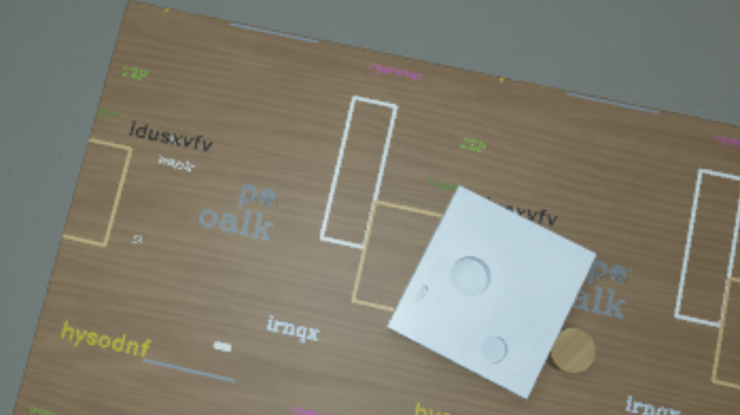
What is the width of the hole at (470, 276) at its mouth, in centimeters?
3.5
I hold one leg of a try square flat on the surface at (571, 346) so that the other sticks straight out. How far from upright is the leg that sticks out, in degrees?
0
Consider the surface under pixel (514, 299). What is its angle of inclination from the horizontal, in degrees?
0
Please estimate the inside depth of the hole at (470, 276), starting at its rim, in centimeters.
1.8
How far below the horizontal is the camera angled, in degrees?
78
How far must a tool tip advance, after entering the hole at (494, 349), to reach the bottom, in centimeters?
1.0
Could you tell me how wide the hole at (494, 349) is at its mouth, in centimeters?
2.3
